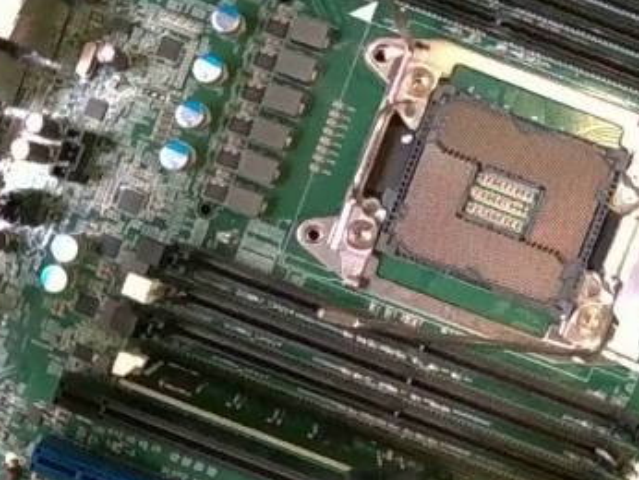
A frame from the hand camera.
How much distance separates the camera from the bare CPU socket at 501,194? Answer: approximately 21.2 cm
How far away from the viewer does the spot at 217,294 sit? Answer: approximately 21.6 cm
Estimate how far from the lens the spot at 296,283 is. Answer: approximately 21.6 cm
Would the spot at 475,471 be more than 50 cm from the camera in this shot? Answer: no
